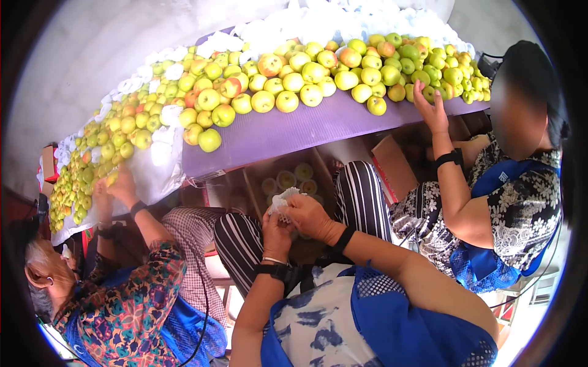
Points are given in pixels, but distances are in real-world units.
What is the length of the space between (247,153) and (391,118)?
0.435 metres

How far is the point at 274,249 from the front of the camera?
15.82 inches

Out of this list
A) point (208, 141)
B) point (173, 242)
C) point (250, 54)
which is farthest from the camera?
point (250, 54)

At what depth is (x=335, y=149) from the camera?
925mm

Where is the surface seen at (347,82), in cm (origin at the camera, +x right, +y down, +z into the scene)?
(17.1, -28.7, 46.8)

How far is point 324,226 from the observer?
396 millimetres

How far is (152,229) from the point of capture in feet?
1.158

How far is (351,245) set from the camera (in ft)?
1.209

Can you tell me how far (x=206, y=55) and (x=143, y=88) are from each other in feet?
1.313

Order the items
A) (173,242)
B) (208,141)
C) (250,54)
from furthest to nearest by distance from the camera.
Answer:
1. (250,54)
2. (208,141)
3. (173,242)

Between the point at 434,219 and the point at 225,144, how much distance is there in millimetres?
603

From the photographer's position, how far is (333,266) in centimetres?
39.6

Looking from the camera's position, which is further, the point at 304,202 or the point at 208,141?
the point at 208,141

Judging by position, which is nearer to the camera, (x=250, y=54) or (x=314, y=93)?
(x=314, y=93)

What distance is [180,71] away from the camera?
0.572 meters

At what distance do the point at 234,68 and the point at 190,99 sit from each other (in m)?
0.183

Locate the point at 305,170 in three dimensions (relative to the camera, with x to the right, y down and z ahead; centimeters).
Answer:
(7.7, -5.1, 85.5)

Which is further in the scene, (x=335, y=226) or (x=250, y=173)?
(x=250, y=173)

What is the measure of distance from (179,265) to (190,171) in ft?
0.860

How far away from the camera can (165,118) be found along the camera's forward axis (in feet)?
1.668

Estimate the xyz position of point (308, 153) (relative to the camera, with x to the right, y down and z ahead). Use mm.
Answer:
(89, -122, 805)

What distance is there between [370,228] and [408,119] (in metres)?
0.376

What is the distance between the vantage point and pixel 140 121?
0.527 meters
